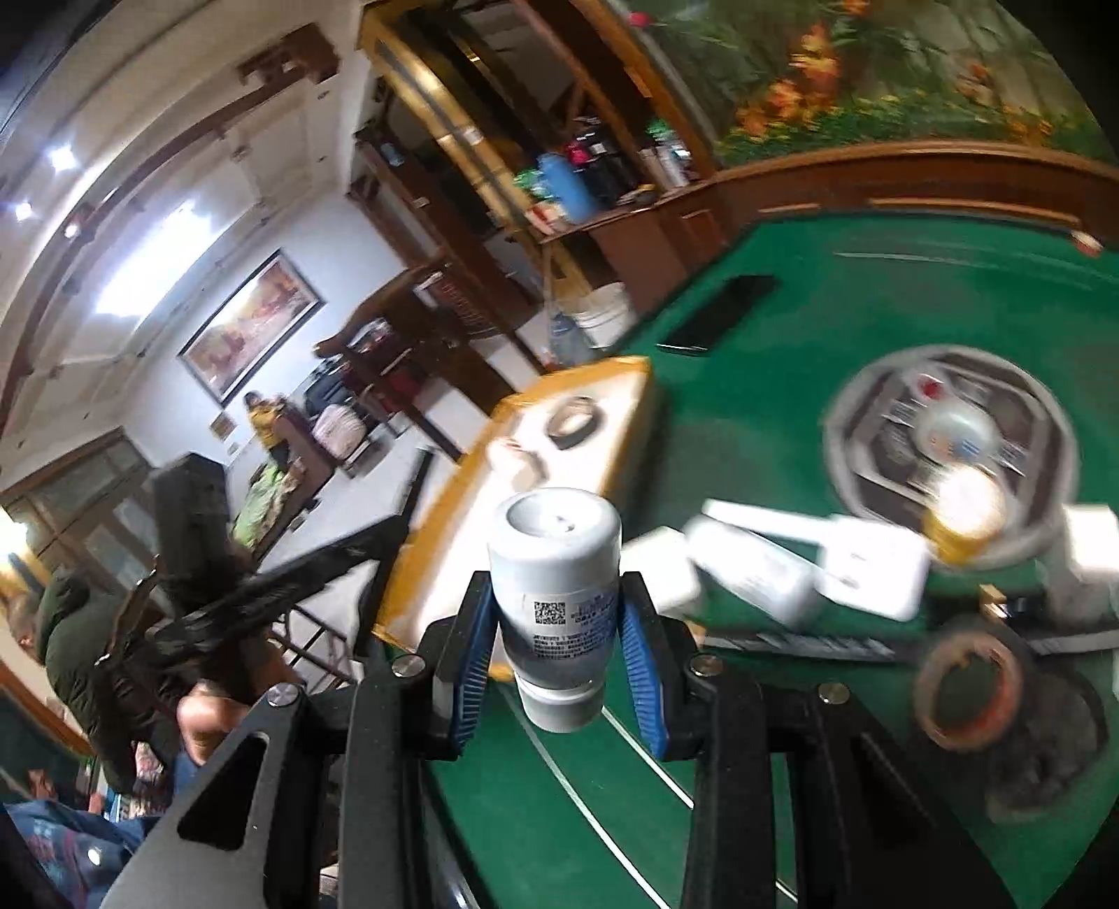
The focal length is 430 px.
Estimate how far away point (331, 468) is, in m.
3.986
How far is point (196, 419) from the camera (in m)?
3.737
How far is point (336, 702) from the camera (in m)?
0.069
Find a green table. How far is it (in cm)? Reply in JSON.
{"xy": [805, 294], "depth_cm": 38.2}
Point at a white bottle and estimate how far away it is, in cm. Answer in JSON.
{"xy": [557, 595], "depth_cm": 9.9}
